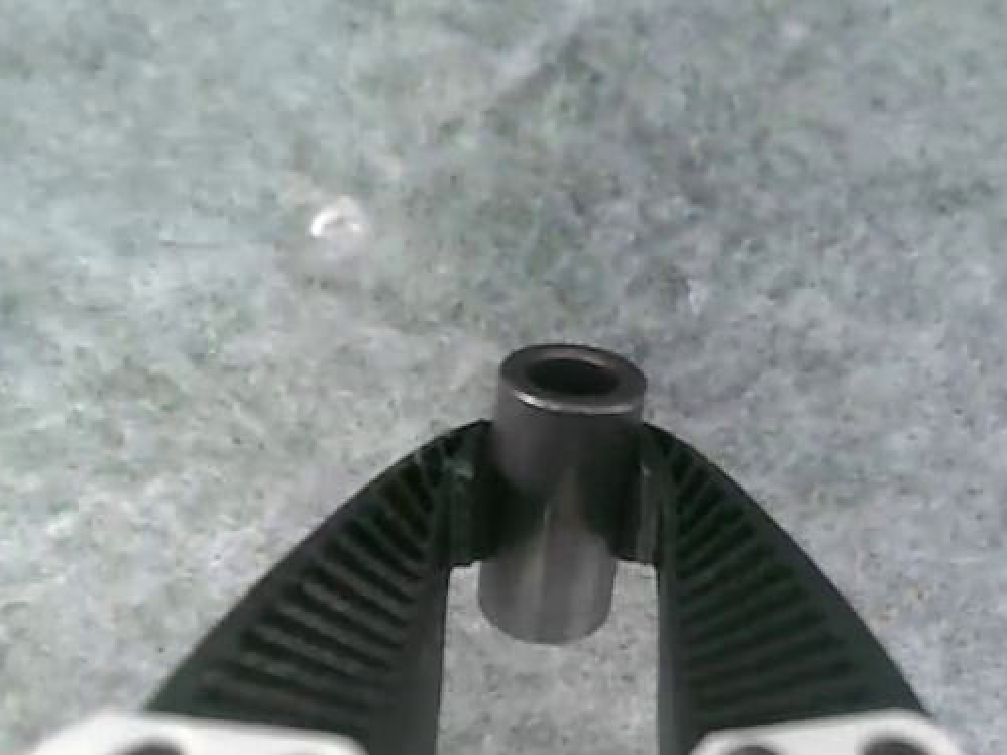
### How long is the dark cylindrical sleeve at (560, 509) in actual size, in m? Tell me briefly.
From one end to the other, the dark cylindrical sleeve at (560, 509) is roughly 0.039 m.

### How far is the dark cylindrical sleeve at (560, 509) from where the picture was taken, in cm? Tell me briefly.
Along the camera's viewing axis, the dark cylindrical sleeve at (560, 509) is 11.2 cm out.

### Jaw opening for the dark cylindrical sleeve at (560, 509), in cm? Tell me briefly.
The true width of the dark cylindrical sleeve at (560, 509) is 1.8 cm.

